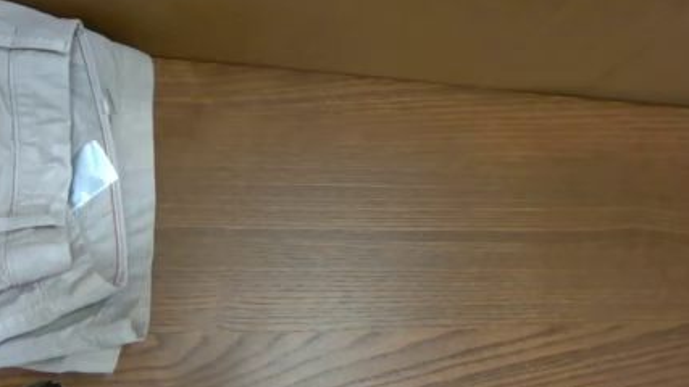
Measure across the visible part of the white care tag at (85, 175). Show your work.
Physical size ≈ 3.3 cm
Endpoints: (73, 159), (98, 193)
Size in the image = √((98 − 73)² + (193 − 159)²) = 42 px
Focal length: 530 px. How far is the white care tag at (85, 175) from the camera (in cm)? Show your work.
Distance from the camera = focal length × physical size ÷ size in the image = 530 × 3.3 ÷ 42 = 41.6 cm
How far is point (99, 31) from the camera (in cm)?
44.9
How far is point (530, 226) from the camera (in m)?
0.529
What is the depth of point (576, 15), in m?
0.455
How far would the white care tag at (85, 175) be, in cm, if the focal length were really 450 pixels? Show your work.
Distance from the camera = focal length × physical size ÷ size in the image = 450 × 3.3 ÷ 42 = 35.4 cm
